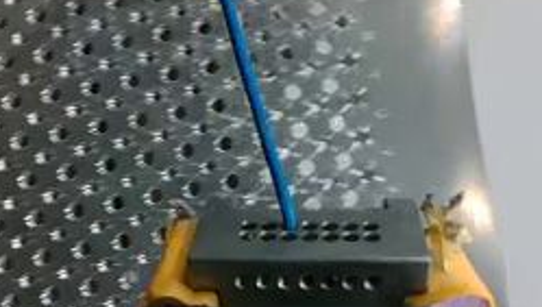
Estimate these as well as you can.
camera depth of the spot at <11, 157> - 340 mm
camera depth of the spot at <436, 166> - 338 mm
camera depth of the spot at <495, 214> - 346 mm
camera depth of the spot at <490, 114> - 347 mm
camera depth of the spot at <358, 183> - 338 mm
camera depth of the spot at <55, 229> - 339 mm
camera range to the spot at <144, 273> - 338 mm
the spot at <495, 214> / the spot at <436, 166> distance - 44 mm
